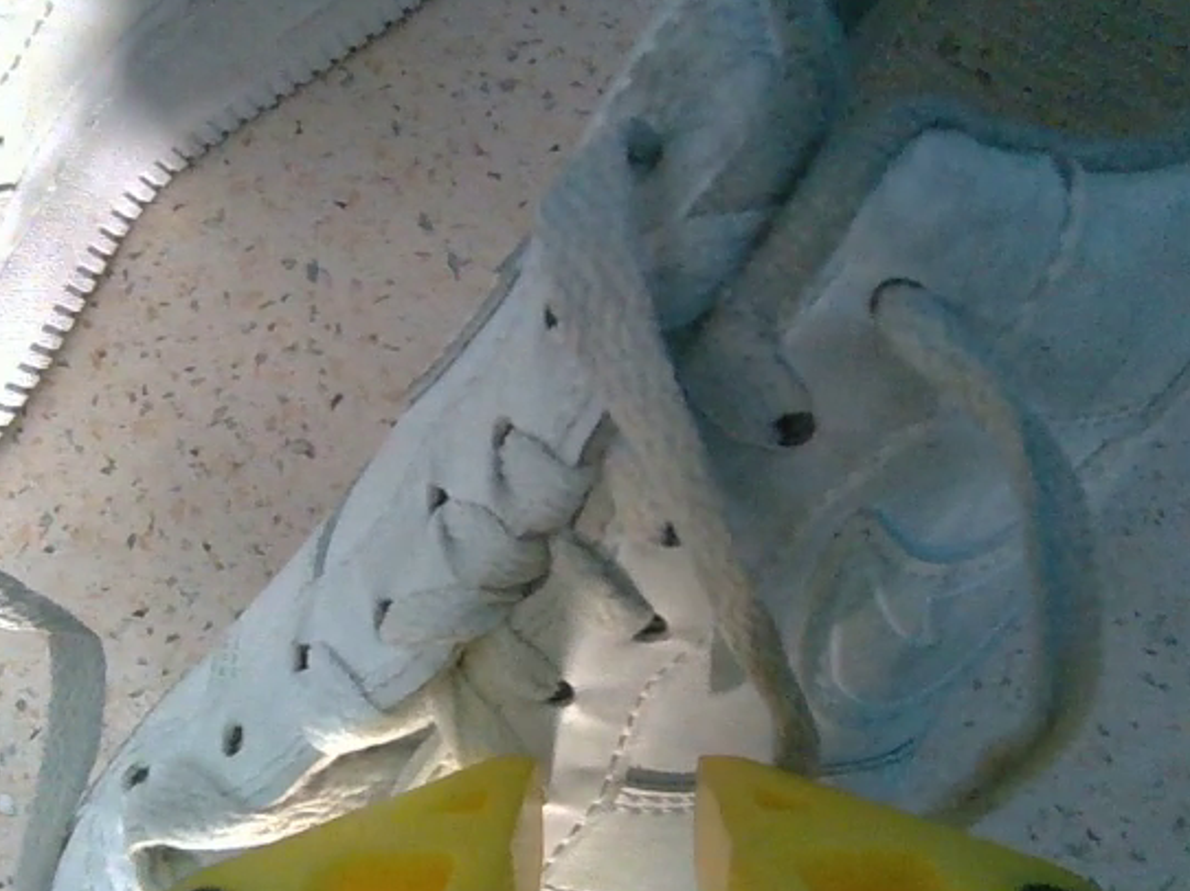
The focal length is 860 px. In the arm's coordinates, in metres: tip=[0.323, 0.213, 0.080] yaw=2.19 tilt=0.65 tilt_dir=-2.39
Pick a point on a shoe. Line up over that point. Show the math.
Shoe: pixel (115, 64)
Where the gripper would land: (622, 791)
Gap right in the image ~ -0.093 m
Gap up in the image ~ 0.121 m
Image right, in the arm's axes = (cos(yaw), sin(yaw)) = (cos(2.19), sin(2.19)) = (-0.580, 0.814)
Image up, in the arm's axes = (-sin(yaw), cos(yaw)) = (-0.814, -0.580)
Move = gap right * image right + gap up * image up = -0.093 * (-0.580, 0.814) + 0.121 * (-0.814, -0.580) = (-0.045, -0.146) m
Goal = tip + move = (0.323, 0.213) + (-0.045, -0.146) = (0.278, 0.067) m
Distance to move = sqrt((-0.045)**2 + (-0.146)**2) = 0.153 m
Lined up before moving (within 0.02 m)? 0.153 >= 0.02, so no
